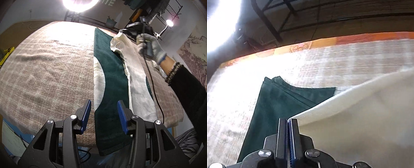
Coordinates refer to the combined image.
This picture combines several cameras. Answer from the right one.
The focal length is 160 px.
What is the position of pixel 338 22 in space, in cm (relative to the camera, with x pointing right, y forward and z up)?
(17.2, 84.1, 35.6)

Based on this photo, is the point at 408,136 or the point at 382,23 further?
the point at 382,23

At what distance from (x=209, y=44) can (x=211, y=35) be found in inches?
1.13

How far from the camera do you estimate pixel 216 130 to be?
282 millimetres

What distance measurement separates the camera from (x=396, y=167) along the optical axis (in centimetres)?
12.6

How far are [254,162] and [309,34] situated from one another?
872 millimetres

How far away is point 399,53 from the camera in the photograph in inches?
7.93

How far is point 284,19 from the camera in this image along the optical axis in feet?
3.63

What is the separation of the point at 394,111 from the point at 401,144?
0.04 m

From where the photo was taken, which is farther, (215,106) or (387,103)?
(215,106)

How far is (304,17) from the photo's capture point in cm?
100.9

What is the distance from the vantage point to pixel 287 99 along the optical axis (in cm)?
24.0

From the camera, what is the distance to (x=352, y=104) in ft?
0.59

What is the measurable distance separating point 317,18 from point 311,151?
38.35 inches

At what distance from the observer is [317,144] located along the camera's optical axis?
0.567ft

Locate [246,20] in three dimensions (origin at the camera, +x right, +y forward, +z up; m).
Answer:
(-0.699, 1.532, 0.726)

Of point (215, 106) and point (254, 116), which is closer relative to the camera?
point (254, 116)
